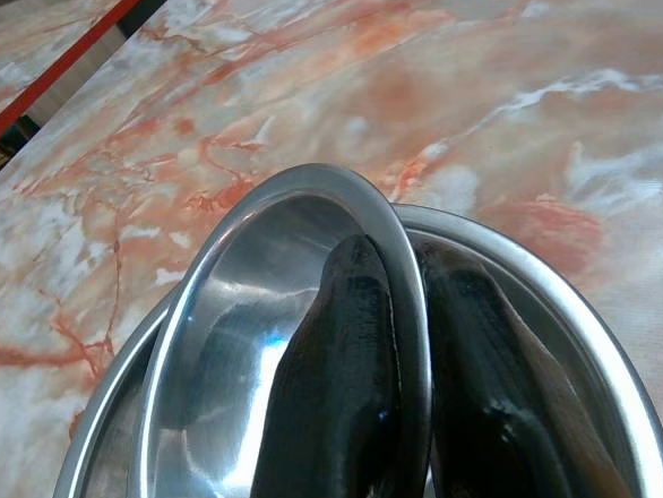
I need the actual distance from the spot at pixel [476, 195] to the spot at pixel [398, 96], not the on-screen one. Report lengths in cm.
Around 9.6 cm
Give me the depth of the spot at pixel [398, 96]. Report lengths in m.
Around 0.274 m
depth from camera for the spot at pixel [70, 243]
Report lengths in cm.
Around 31.2 cm
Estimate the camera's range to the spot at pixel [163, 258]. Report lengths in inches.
Around 10.5 in
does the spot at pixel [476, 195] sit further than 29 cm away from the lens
No
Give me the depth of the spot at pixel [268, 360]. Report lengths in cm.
Around 15.0 cm
